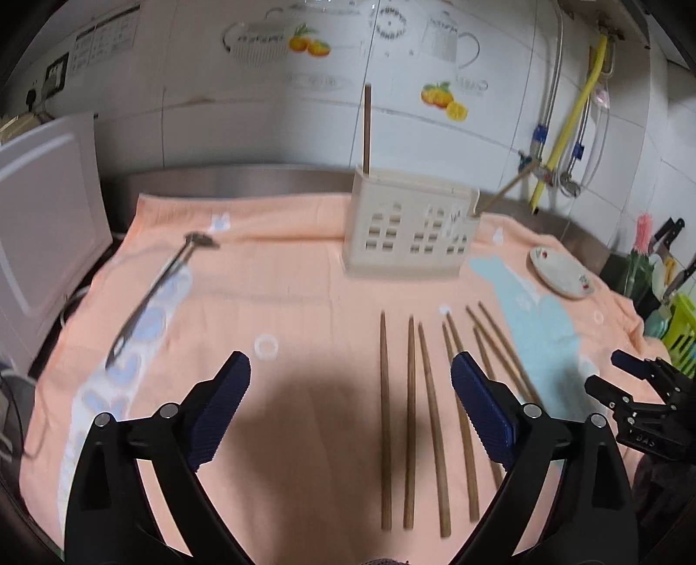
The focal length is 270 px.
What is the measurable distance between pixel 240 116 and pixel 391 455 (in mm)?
474

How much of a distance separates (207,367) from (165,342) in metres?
0.06

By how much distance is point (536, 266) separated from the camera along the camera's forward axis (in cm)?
46.0

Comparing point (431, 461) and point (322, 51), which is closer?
point (431, 461)

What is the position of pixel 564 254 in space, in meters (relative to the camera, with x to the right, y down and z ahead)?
(0.541, -0.068, 0.515)

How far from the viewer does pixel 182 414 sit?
0.209 ft

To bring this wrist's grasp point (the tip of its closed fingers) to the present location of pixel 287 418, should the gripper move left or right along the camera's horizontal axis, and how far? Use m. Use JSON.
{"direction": "left", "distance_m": 0.053}

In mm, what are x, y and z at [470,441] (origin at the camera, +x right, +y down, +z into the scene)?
(110, 148, 195)

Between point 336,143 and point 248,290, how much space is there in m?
0.27

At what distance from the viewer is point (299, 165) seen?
391 millimetres

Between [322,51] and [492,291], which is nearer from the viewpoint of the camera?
[322,51]

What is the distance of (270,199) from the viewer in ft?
1.32

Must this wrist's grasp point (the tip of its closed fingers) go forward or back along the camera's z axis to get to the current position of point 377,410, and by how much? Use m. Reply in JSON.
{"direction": "forward", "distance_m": 0.087}

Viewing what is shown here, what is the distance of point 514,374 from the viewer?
264 millimetres

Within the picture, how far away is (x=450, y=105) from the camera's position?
374 millimetres

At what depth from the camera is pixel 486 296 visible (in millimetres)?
387

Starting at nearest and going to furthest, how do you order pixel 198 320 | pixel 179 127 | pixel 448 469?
1. pixel 448 469
2. pixel 198 320
3. pixel 179 127

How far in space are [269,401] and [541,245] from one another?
656 mm

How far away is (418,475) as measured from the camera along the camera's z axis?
0.560ft

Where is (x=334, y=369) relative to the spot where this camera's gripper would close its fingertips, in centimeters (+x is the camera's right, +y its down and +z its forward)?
(-1.5, 5.1, 11.7)

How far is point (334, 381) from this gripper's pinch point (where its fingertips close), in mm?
122

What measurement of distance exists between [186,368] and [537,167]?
0.66 m

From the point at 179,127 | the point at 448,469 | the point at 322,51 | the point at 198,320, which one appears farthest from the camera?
the point at 179,127

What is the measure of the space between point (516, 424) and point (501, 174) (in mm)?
564

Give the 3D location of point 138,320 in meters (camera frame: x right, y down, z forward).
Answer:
(-0.236, 0.045, 0.227)

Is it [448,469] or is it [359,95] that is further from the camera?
[359,95]

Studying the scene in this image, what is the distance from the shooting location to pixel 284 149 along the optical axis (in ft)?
1.27
